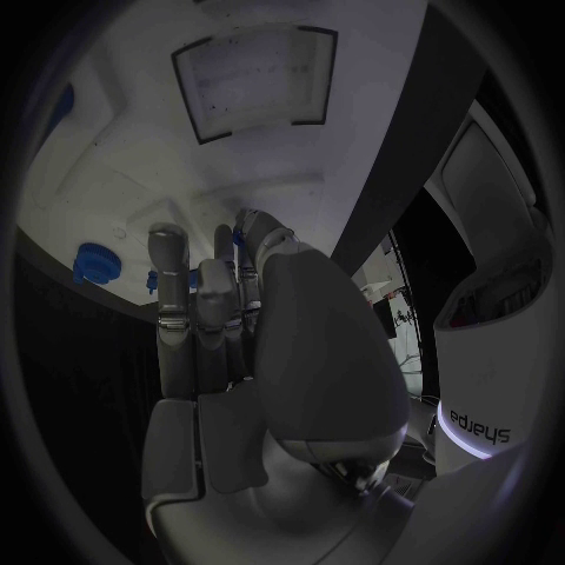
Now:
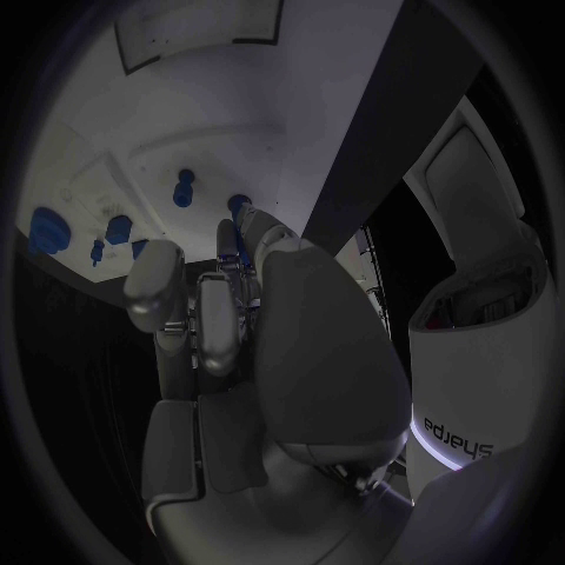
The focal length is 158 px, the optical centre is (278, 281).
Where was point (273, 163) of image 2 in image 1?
[314, 202]
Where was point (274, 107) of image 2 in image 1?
[316, 162]
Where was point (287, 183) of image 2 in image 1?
[324, 215]
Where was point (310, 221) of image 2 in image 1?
[341, 241]
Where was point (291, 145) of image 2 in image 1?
[327, 187]
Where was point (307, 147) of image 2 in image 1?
[340, 187]
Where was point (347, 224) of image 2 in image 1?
[373, 238]
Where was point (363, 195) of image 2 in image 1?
[385, 213]
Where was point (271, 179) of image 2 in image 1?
[311, 214]
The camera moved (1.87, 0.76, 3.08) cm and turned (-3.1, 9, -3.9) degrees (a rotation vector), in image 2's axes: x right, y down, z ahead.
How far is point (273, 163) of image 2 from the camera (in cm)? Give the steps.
Match in image 1: (314, 202)
Lens distortion: too large to triangulate
Estimated depth ≈ 10.6 cm
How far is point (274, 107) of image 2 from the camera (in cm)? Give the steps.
Match in image 1: (316, 162)
Lens distortion: too large to triangulate
Estimated depth ≈ 7.2 cm
